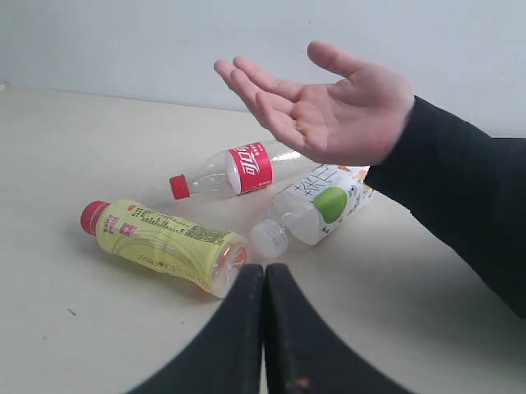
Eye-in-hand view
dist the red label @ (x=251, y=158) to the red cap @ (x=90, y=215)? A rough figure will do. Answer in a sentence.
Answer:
Going straight from the red label @ (x=251, y=158) to the red cap @ (x=90, y=215) covers 0.21 m.
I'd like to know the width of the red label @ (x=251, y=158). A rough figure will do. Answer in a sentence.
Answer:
Side to side, the width of the red label @ (x=251, y=158) is about 0.05 m.
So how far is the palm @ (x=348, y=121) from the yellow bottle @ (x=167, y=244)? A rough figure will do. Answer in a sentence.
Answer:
In the real scene, the palm @ (x=348, y=121) and the yellow bottle @ (x=167, y=244) are separated by 0.22 m, point to point.
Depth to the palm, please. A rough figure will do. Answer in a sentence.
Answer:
The depth of the palm is 0.32 m.
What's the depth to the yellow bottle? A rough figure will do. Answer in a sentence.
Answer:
From where the picture was taken, the yellow bottle is about 0.41 m away.
